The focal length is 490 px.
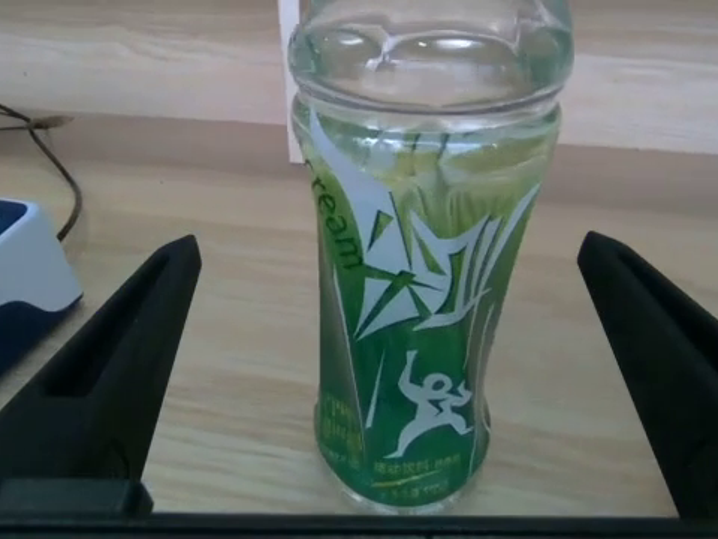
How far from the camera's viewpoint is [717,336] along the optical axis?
88 mm

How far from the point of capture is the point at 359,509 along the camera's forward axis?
0.630 ft

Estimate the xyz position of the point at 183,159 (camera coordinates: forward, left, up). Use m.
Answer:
(0.480, 0.173, 0.108)

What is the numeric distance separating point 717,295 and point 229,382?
0.296 meters

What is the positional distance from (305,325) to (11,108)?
1.909 feet

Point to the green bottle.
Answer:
(419, 345)

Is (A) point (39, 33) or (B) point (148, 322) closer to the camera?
(B) point (148, 322)

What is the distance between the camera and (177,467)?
0.212 m

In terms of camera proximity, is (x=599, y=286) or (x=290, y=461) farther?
(x=290, y=461)

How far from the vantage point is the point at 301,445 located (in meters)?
0.221

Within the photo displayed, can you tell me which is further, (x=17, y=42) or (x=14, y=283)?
(x=17, y=42)

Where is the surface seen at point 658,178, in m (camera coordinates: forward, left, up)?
(0.425, -0.262, 0.079)

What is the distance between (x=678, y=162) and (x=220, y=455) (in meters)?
0.465

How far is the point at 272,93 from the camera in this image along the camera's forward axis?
0.533m

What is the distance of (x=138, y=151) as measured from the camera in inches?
19.65

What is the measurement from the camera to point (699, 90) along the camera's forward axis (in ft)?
1.427

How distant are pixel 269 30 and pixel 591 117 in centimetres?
32.8

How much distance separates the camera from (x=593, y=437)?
0.221 meters
